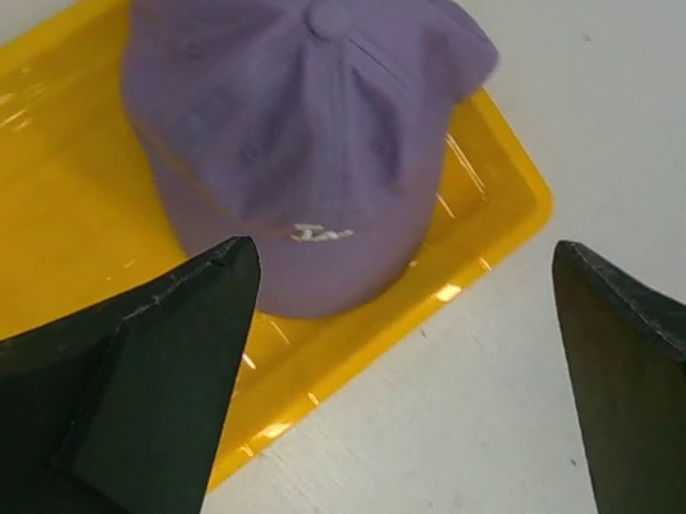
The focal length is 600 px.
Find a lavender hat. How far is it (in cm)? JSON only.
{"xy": [299, 63], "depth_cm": 23.1}
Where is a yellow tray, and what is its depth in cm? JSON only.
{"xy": [55, 212], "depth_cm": 35.0}
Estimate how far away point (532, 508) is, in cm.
44.0
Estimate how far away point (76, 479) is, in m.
0.074
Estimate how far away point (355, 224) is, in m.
0.292
